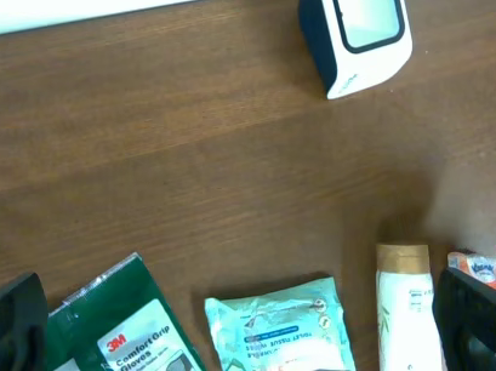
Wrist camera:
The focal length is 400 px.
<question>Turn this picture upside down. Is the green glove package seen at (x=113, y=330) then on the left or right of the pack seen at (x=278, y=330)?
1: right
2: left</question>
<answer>1</answer>
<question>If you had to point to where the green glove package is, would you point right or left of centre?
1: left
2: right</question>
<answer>1</answer>
